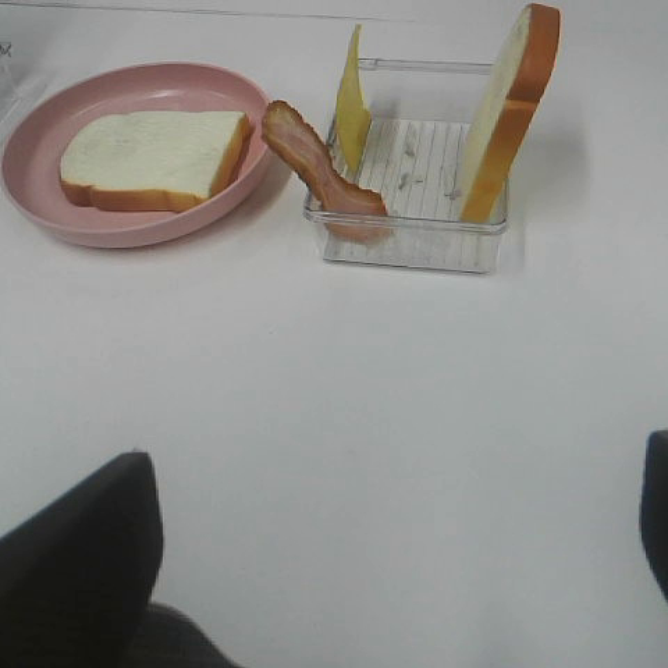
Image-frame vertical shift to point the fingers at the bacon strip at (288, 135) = up
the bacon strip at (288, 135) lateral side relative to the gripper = left
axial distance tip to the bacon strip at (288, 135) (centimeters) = 34.8
